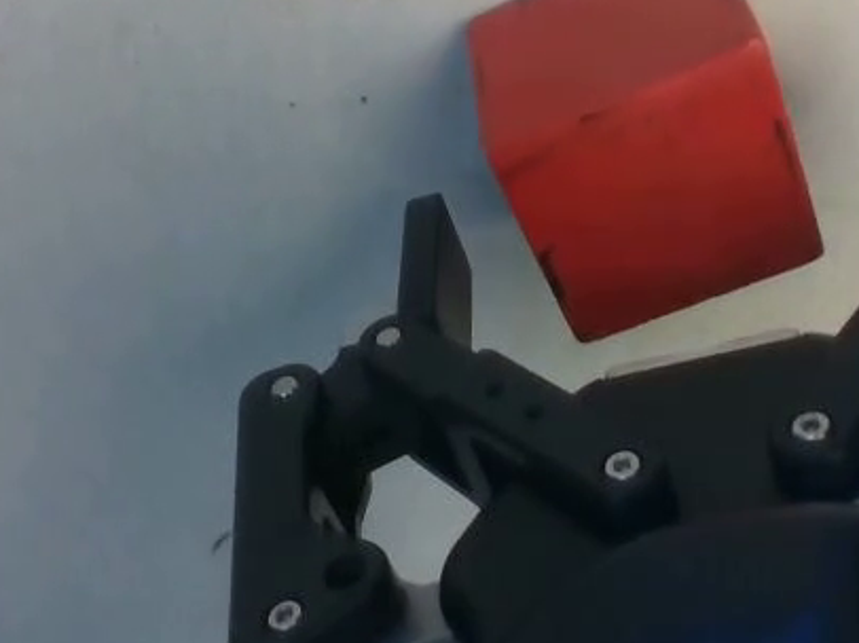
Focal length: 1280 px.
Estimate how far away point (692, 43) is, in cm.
21.5
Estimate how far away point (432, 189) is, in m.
0.277
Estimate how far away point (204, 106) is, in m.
0.259
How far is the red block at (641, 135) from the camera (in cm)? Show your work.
Real span ~ 4.8 cm
Edge pixels: (504, 188), (777, 83)
Span in the image = sqrt((777 - 504)**2 + (188 - 83)**2) = 292 px
Distance from the camera = focal length * real span / span in the image = 1280 * 4.8 / 292 = 21.0 cm
